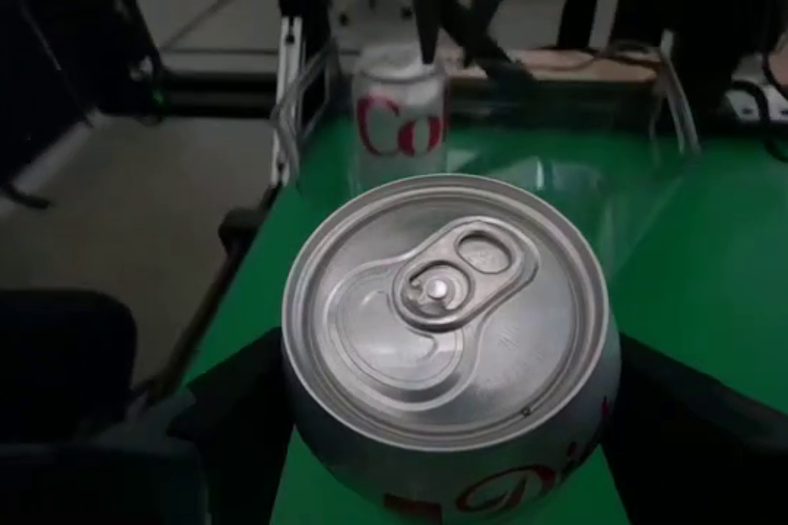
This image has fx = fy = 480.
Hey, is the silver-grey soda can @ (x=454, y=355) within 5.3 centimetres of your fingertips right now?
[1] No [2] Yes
2
